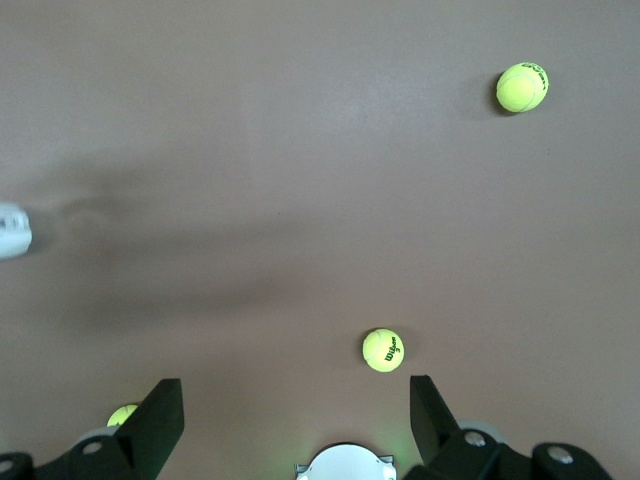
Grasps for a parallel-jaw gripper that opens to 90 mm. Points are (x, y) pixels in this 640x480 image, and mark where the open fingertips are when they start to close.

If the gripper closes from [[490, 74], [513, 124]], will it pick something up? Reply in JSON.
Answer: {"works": false, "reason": "slips"}

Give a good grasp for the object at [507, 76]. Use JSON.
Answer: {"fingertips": [[512, 59], [524, 118]]}

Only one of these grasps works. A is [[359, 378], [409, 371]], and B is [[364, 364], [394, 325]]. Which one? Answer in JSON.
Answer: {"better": "B", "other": "misses"}

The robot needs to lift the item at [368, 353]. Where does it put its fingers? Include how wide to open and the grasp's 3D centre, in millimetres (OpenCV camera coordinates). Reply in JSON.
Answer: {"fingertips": [[357, 355], [407, 339]], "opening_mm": 87, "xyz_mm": [101, 179, 653]}

